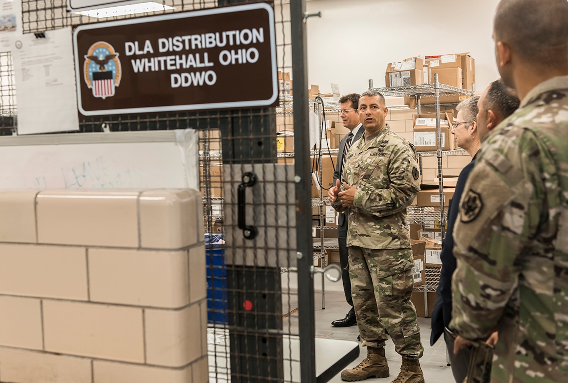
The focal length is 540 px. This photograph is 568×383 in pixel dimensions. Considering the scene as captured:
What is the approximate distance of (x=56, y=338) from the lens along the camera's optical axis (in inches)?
46.8

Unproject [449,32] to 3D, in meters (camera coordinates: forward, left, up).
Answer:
(6.41, -1.96, 1.88)

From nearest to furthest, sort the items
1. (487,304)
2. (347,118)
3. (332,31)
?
(487,304), (347,118), (332,31)

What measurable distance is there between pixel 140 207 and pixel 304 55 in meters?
0.45

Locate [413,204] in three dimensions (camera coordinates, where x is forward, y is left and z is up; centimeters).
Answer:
(512, -122, -13)

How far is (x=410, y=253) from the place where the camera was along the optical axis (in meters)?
3.21

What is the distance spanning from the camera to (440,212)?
438 centimetres

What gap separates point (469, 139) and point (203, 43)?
190cm

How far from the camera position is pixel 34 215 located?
120cm

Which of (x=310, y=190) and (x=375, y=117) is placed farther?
(x=375, y=117)

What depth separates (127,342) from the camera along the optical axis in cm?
112

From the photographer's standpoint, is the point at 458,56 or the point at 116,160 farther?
the point at 458,56

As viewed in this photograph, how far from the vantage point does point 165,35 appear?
120 centimetres

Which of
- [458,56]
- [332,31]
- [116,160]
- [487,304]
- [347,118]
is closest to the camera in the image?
[487,304]

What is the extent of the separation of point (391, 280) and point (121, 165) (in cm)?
220

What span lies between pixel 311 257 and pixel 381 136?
7.79ft

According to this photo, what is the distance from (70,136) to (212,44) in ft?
1.38

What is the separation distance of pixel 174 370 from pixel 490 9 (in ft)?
20.4

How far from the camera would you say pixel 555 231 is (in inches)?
38.6

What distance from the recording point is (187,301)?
110 centimetres

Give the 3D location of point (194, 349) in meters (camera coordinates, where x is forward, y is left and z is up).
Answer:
(1.12, 0.19, -0.33)

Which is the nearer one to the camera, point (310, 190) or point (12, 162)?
point (310, 190)

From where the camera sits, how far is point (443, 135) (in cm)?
464
